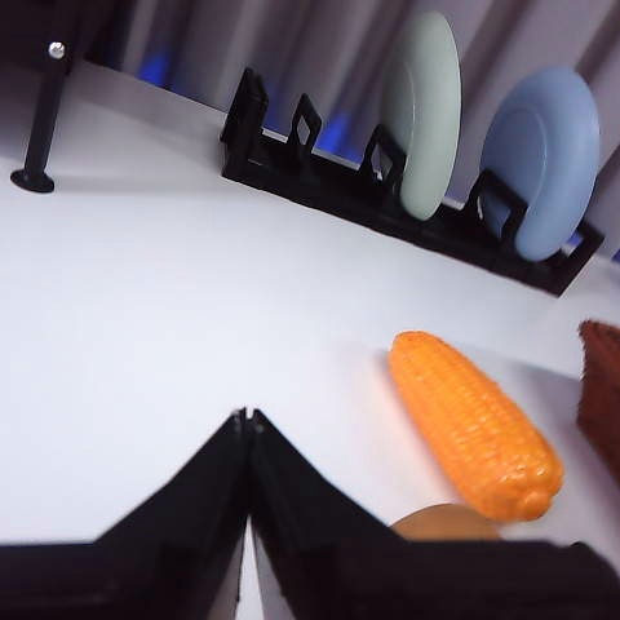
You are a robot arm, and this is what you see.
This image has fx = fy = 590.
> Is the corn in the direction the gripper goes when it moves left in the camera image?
no
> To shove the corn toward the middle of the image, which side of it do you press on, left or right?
right
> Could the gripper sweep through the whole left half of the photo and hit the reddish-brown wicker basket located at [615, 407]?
no
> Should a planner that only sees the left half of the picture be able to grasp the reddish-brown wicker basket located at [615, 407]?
no
